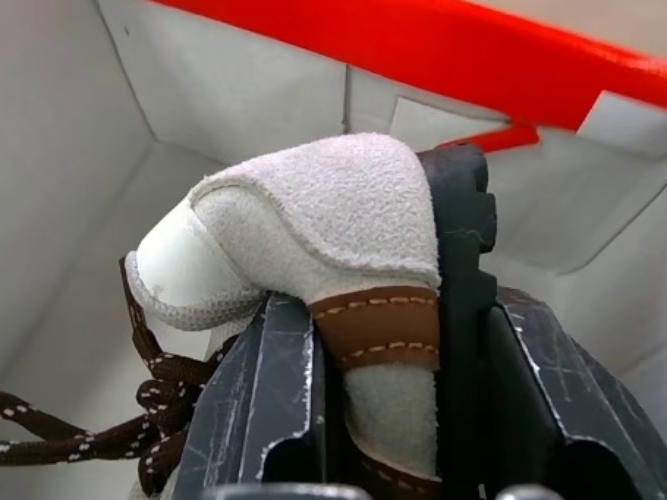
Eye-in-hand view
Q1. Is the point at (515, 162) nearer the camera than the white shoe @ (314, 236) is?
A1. no

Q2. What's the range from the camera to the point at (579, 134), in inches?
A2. 5.4 inches

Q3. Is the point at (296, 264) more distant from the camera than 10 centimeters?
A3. no

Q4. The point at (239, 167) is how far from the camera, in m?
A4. 0.082 meters

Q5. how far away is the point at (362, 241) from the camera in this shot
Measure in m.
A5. 0.074 meters

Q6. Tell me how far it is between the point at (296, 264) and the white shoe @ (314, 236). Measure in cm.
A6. 0.4 centimeters

